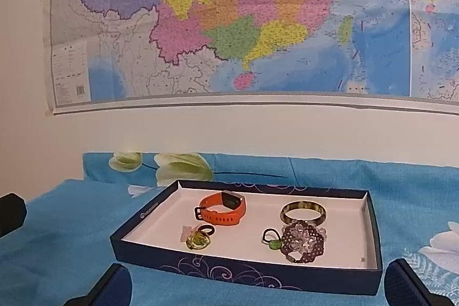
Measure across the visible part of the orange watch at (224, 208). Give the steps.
True span ≈ 6.9 cm
Edge pixels: (195, 208), (245, 208)
Apparent span = 245 - 195 = 50 px
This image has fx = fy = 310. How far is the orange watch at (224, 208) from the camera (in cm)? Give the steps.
Depth = focal length * true span / apparent span = 310 * 6.9 / 50 = 42.8 cm
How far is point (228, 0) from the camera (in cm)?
46.5
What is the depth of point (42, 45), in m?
0.595
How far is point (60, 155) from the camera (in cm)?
69.1
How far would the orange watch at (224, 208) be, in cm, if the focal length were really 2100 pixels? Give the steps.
Depth = focal length * true span / apparent span = 2100 * 6.9 / 50 = 289.8 cm
